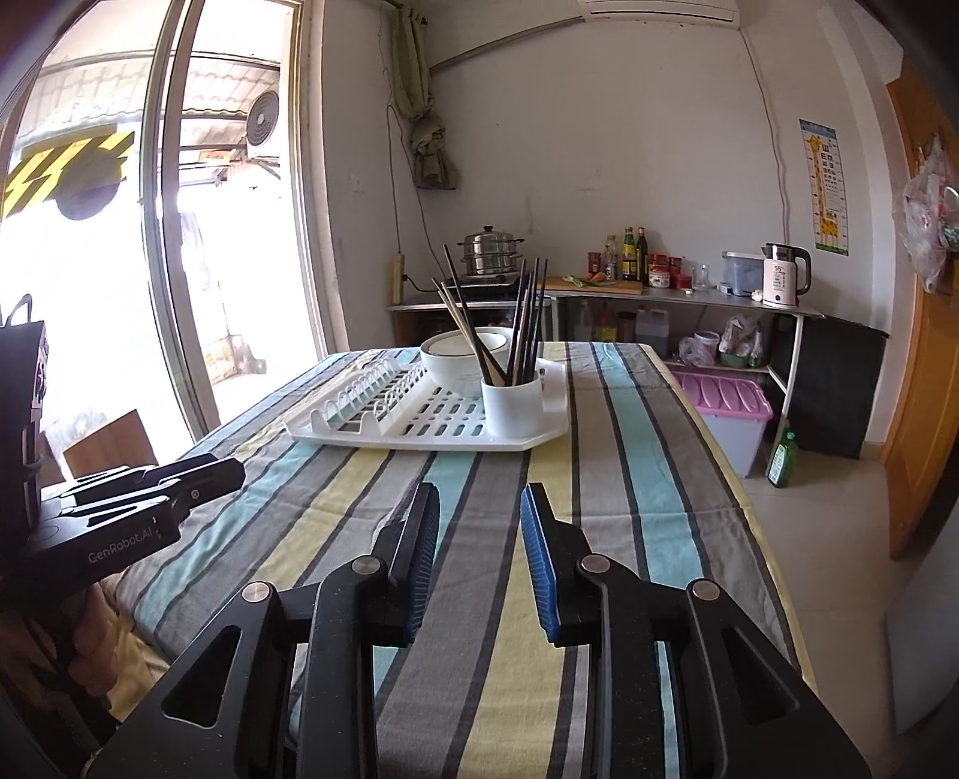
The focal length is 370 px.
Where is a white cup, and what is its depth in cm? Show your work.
Position in the image: (514, 409)
Opposite edges: (484, 409), (543, 403)
Size in the image = √((543 − 484)² + (409 − 403)²) = 59 px
True size ≈ 6.5 cm
Distance from the camera = focal length × true size / size in the image = 370 × 6.5 / 59 = 40.8 cm
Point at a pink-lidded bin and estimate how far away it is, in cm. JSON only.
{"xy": [734, 407], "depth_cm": 117.1}
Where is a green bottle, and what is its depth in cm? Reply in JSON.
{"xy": [784, 461], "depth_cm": 108.5}
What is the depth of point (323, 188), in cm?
116.7
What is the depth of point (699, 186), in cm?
124.4
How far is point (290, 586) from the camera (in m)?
0.237
